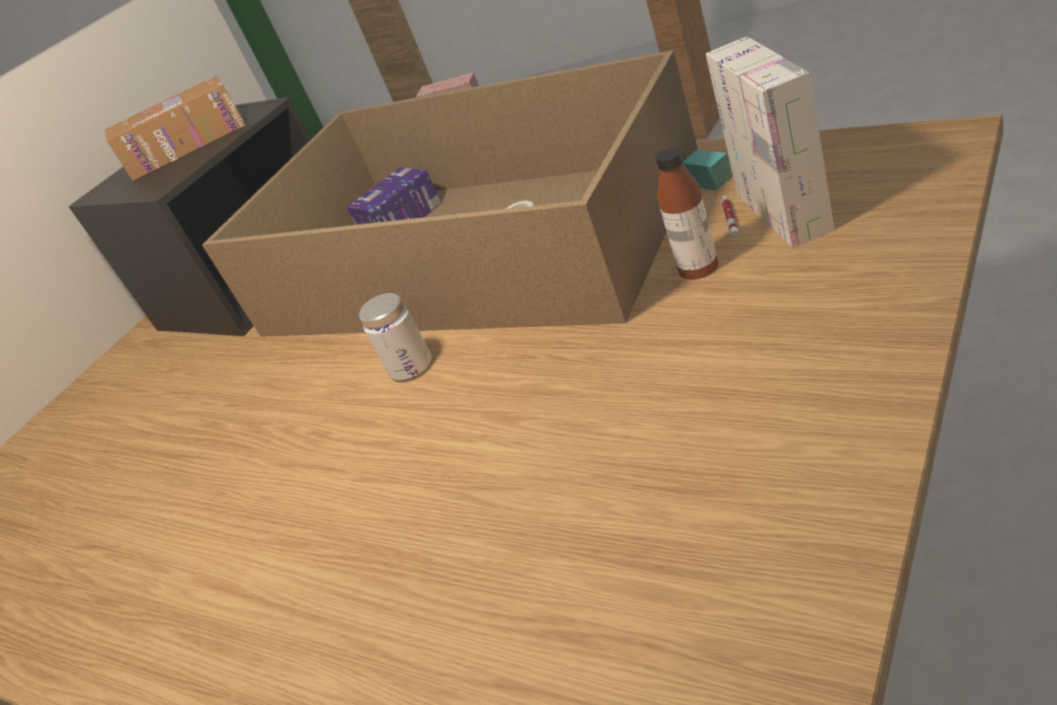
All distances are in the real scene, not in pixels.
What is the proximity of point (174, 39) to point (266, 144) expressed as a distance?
0.28 meters

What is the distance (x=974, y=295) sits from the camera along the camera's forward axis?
73.24 inches

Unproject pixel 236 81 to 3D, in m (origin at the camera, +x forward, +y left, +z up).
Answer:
(1.737, 0.556, 0.517)

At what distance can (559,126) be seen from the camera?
1418 mm

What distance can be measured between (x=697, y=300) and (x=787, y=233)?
0.462 ft

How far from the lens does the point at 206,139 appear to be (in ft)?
4.61

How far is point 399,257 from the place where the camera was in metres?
1.17

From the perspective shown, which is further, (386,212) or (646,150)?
(386,212)

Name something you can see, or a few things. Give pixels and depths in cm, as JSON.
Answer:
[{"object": "jar", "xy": [395, 337], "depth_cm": 112.4}, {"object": "box", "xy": [173, 128], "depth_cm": 138.0}]

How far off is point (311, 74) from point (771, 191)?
10.481 feet

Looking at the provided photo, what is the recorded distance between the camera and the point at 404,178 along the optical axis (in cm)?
151.0

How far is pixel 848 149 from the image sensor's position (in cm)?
125.1

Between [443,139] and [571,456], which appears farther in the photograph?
[443,139]

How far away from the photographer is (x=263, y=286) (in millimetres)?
1310

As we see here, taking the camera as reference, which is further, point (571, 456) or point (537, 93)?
point (537, 93)

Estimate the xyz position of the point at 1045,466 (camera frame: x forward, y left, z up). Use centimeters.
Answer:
(149.0, -84.5, -18.7)

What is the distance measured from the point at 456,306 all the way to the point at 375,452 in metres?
0.23

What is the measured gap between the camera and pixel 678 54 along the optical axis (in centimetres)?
264.3
